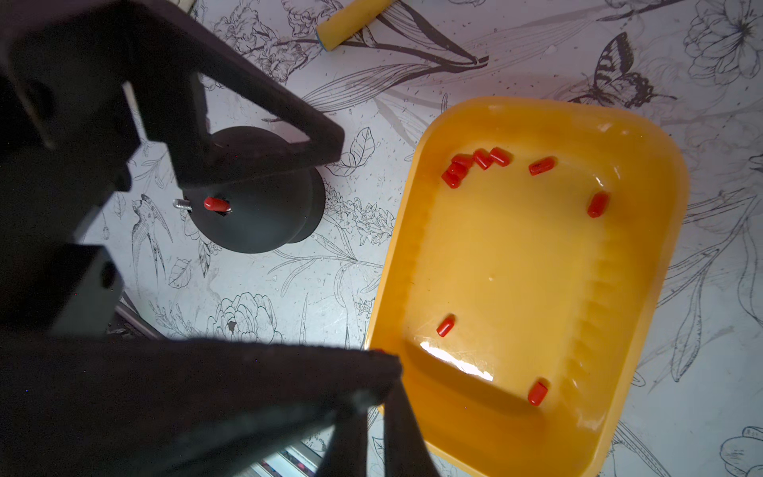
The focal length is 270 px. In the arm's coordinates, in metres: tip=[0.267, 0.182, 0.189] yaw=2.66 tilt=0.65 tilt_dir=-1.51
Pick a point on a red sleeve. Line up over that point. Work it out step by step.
Red sleeve: at (216, 204)
Going straight down, the gripper lands at: (444, 305)
Offset right in the picture ≈ -0.158 m
Offset up in the picture ≈ 0.081 m
Picture right, in the arm's axes = (cos(yaw), sin(yaw)) = (cos(2.66), sin(2.66)) = (-0.886, 0.463)
Picture up, in the arm's axes = (-sin(yaw), cos(yaw)) = (-0.463, -0.886)
Move = offset right * picture right + offset up * picture up = -0.158 * (-0.886, 0.463) + 0.081 * (-0.463, -0.886) = (0.102, -0.145) m
Target = tip + move = (0.267, 0.182) + (0.102, -0.145) = (0.369, 0.037) m
Distance to move = sqrt(0.102^2 + (-0.145)^2) = 0.177 m
Lined up before moving (within 0.02 m)? 0.177 >= 0.02, so no
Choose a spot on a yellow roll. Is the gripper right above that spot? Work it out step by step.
Yellow roll: at (351, 16)
Going straight down, the gripper lands at: (444, 305)
Offset right in the picture ≈ -0.090 m
Offset up in the picture ≈ 0.286 m
Picture right, in the arm's axes = (cos(yaw), sin(yaw)) = (cos(2.66), sin(2.66)) = (-0.886, 0.463)
Picture up, in the arm's axes = (-sin(yaw), cos(yaw)) = (-0.463, -0.886)
Move = offset right * picture right + offset up * picture up = -0.090 * (-0.886, 0.463) + 0.286 * (-0.463, -0.886) = (-0.053, -0.295) m
Target = tip + move = (0.267, 0.182) + (-0.053, -0.295) = (0.214, -0.113) m
Distance to move = sqrt((-0.053)^2 + (-0.295)^2) = 0.300 m
Lined up (within 0.02 m)? 0.300 >= 0.02, so no
